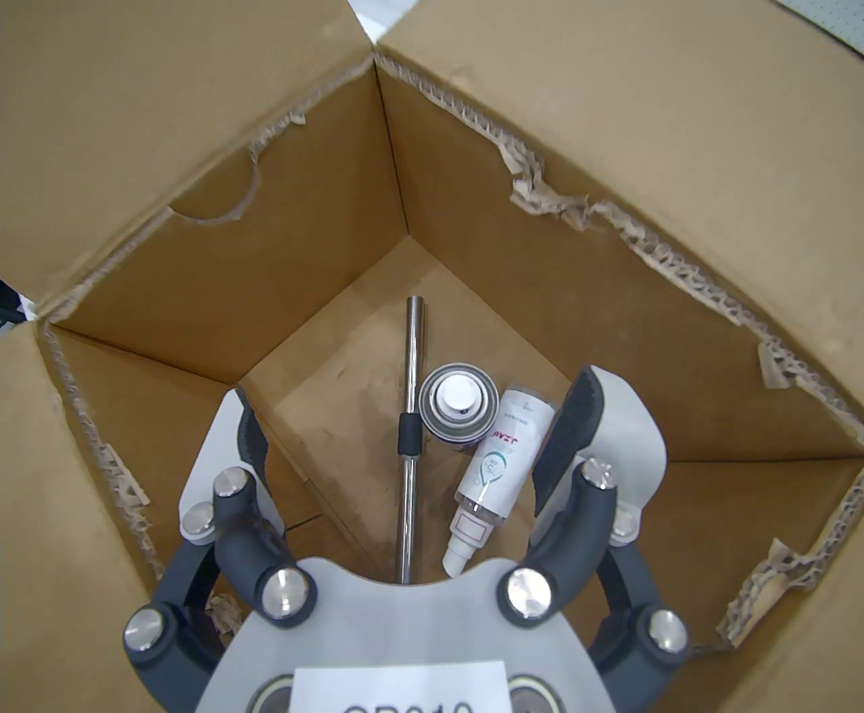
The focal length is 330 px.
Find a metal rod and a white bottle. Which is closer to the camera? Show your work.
Metal rod: pixel (412, 379), depth ~ 27.2 cm
White bottle: pixel (497, 454), depth ~ 21.9 cm
Comparison: 21.9 < 27.2
Closer to the camera: white bottle
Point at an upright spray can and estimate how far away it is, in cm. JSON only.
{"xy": [458, 404], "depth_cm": 17.0}
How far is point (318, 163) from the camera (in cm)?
20.7
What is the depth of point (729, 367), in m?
0.13
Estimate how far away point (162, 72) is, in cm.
14.8
